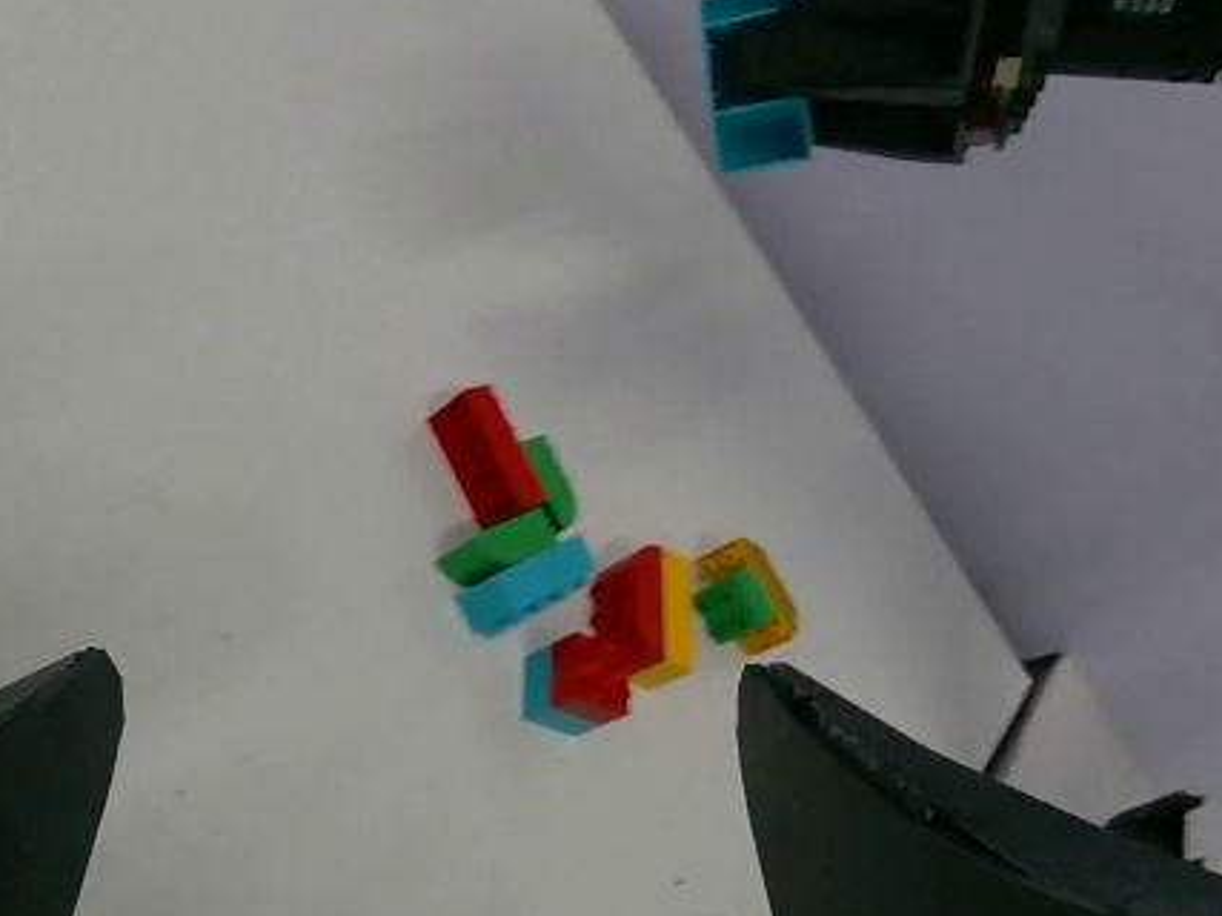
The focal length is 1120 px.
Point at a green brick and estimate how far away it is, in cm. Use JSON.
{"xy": [525, 536], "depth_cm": 51.4}
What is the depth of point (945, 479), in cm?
84.3
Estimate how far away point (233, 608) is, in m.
0.44
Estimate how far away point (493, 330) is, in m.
0.60
